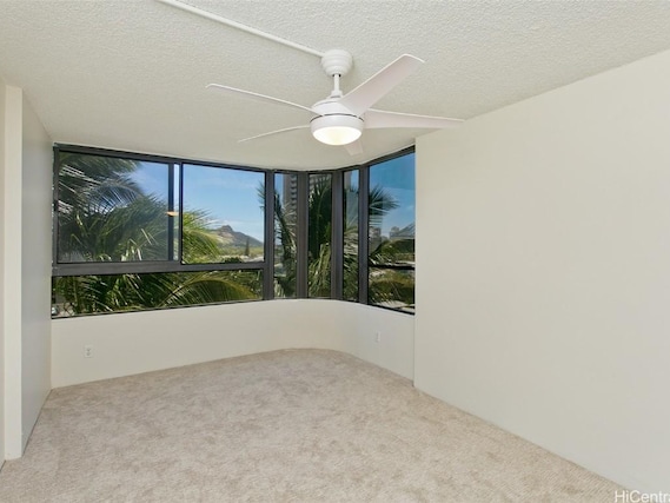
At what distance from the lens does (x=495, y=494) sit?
6.78 feet

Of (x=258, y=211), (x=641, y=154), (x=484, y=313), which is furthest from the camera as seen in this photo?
(x=258, y=211)

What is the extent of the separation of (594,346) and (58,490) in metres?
3.04

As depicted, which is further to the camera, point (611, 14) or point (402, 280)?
point (402, 280)

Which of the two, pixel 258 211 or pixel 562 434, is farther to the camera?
pixel 258 211

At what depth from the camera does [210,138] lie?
3.49m

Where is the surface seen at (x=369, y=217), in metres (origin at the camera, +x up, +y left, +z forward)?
(0.39, -0.39, 4.47)

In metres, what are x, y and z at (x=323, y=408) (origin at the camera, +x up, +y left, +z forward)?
(-1.24, 0.09, 3.12)

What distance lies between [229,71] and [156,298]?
295 centimetres

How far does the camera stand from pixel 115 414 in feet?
9.88

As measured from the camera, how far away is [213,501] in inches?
79.2

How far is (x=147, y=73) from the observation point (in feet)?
7.11

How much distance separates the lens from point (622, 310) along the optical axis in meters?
2.14

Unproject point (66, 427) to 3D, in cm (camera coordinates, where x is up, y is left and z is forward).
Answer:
(-125, 191, 280)

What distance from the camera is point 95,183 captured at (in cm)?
390

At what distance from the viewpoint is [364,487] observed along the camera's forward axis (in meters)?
2.12

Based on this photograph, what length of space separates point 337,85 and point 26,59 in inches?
64.3

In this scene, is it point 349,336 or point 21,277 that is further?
point 349,336

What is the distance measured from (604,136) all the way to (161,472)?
3.13 metres

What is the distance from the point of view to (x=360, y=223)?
4.54 meters

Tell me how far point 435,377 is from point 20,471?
2.86m

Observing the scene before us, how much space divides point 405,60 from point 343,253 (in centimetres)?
356

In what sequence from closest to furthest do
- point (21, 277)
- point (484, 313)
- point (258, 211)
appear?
1. point (21, 277)
2. point (484, 313)
3. point (258, 211)
